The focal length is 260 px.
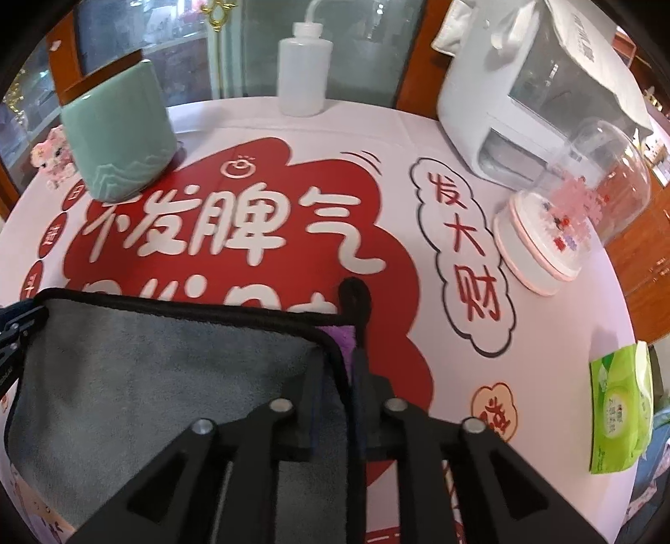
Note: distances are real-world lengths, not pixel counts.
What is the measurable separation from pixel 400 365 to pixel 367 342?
0.026 meters

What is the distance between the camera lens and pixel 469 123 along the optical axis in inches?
9.18

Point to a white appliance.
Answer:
(532, 95)

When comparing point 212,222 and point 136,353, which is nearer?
point 136,353

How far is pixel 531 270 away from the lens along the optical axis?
0.181 meters

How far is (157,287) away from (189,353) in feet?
0.206

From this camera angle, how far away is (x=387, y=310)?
165 mm

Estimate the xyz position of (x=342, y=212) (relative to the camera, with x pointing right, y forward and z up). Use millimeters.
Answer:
(6, 204, 48)

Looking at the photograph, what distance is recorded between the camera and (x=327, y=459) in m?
0.100

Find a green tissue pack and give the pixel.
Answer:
(621, 406)

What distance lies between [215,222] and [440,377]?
19.8 cm

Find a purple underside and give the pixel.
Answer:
(335, 336)

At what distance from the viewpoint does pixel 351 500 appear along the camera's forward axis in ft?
0.289

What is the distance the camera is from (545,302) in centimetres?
19.1

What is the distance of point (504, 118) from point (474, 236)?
134 mm

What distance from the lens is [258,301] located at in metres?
0.156

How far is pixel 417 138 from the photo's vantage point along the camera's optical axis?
0.962ft

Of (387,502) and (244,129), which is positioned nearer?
(387,502)

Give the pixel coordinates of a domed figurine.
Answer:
(575,209)

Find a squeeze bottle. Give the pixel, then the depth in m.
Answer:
(303, 69), 0.231 m

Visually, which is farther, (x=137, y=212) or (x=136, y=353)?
(x=137, y=212)

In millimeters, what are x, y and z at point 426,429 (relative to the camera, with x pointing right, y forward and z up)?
(25, 58, -43)
